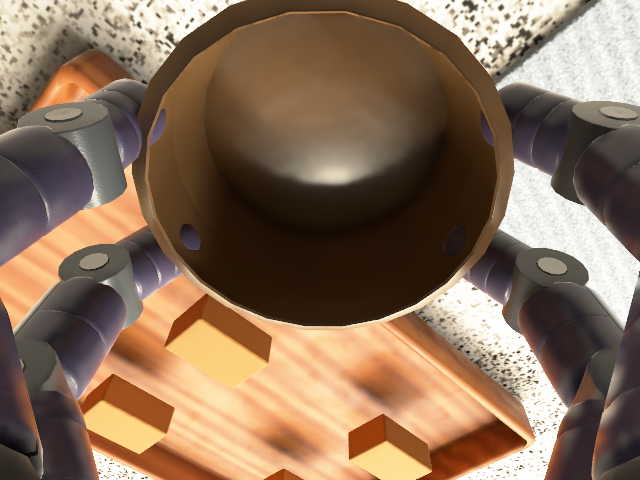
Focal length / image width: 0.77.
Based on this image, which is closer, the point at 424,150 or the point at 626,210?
the point at 626,210

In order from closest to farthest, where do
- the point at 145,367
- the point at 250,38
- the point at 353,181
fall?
the point at 250,38 < the point at 353,181 < the point at 145,367

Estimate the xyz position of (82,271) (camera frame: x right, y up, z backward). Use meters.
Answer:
(-0.066, -0.009, -0.137)

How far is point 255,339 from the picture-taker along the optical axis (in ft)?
1.12

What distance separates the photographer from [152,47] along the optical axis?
28.2 centimetres

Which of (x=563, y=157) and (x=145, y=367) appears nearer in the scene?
(x=563, y=157)

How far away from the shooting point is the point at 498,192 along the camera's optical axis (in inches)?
5.23

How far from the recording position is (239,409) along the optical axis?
459mm

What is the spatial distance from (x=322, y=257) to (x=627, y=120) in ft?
0.36

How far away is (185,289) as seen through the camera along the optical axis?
37.6 centimetres

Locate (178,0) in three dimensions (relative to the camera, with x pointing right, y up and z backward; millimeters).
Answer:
(-76, 129, -267)

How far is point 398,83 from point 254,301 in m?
0.09

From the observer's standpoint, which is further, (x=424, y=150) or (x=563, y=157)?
(x=424, y=150)

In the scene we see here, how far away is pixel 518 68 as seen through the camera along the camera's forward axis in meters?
0.28

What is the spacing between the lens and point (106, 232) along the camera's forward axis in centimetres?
34.7

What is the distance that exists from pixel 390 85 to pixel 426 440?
0.41 meters

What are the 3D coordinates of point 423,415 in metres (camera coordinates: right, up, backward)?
(0.096, -0.162, -0.457)

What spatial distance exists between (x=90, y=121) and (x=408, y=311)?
106mm

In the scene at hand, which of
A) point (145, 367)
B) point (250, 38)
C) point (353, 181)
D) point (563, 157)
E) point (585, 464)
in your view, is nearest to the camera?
point (585, 464)

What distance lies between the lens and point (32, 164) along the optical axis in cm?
9.7

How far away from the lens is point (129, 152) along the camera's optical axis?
0.12m

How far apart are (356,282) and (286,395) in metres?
0.30

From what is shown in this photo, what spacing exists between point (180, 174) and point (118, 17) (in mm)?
163
